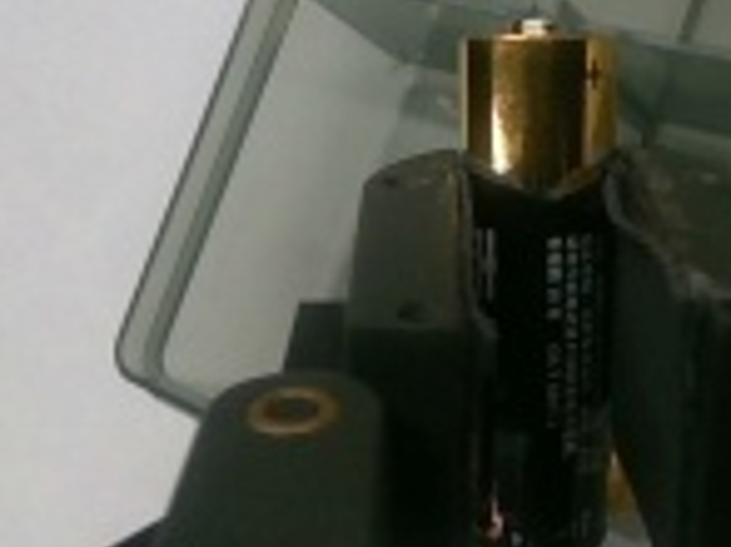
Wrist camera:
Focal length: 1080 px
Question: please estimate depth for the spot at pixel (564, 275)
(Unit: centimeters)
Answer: 10 centimeters

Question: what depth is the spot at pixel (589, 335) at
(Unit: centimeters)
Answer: 10 centimeters

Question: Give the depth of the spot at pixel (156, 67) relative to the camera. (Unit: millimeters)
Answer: 231 millimeters

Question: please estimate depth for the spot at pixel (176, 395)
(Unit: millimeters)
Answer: 158 millimeters

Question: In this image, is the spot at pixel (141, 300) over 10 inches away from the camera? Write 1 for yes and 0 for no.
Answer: 0

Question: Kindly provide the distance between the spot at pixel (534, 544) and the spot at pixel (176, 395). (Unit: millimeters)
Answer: 69 millimeters

